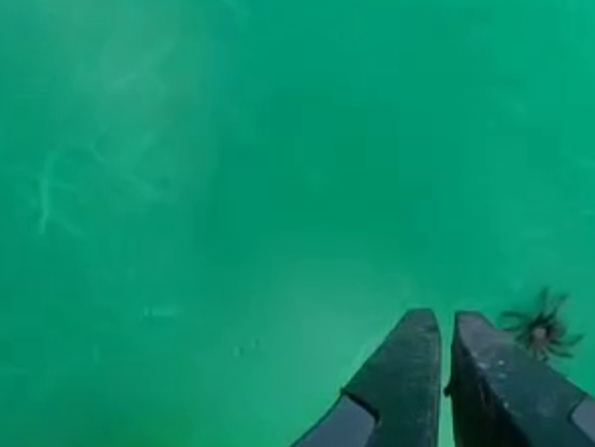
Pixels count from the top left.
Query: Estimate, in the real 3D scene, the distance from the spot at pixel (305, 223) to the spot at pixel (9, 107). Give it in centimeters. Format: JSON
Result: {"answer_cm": 10.7}
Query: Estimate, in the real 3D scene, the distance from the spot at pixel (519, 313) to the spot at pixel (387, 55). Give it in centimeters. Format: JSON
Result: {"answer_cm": 10.8}
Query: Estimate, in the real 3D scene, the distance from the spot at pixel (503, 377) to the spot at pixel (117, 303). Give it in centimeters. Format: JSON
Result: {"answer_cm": 19.0}
